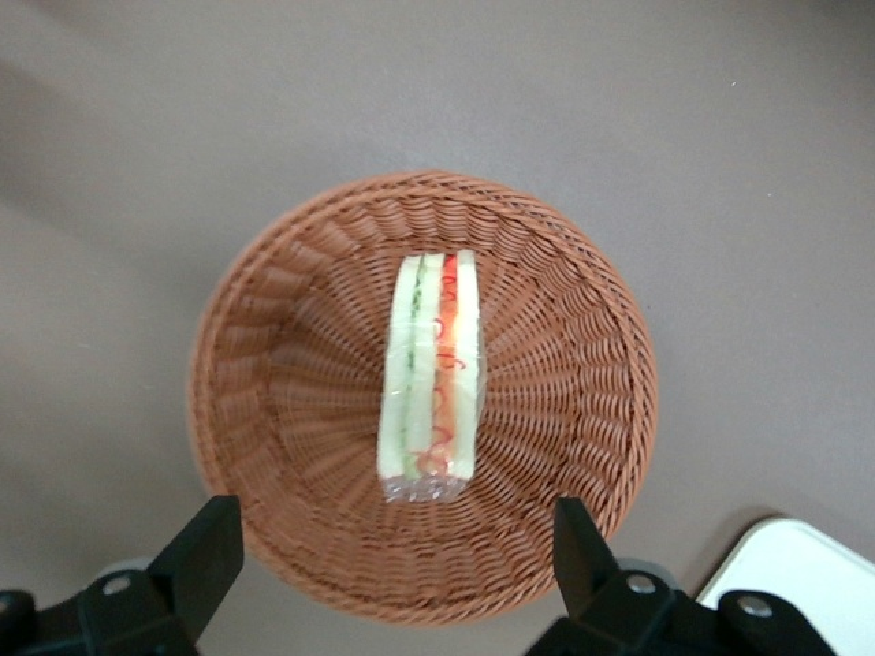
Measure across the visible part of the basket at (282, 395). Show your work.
True size ≈ 28.7 cm
Opposite edges: (295, 210), (553, 583)
Apparent size = √((553 - 295)² + (583 - 210)²) = 454 px
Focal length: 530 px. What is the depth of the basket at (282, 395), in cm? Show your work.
Distance from the camera = focal length · true size / apparent size = 530 · 28.7 / 454 = 33.5 cm
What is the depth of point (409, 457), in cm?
25.6
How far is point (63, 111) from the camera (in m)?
0.35
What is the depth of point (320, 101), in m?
0.35
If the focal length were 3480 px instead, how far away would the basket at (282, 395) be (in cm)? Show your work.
Distance from the camera = focal length · true size / apparent size = 3480 · 28.7 / 454 = 220.0 cm
